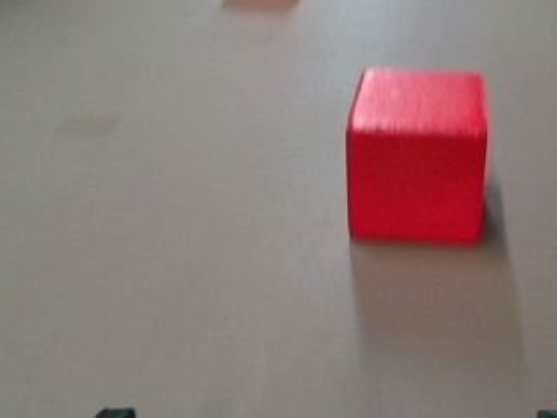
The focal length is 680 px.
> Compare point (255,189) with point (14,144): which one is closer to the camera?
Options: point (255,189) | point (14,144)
point (255,189)
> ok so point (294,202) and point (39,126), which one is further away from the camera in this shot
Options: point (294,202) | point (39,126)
point (39,126)
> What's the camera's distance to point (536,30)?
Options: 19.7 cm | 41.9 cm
41.9 cm
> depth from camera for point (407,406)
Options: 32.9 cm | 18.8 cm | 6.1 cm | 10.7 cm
18.8 cm
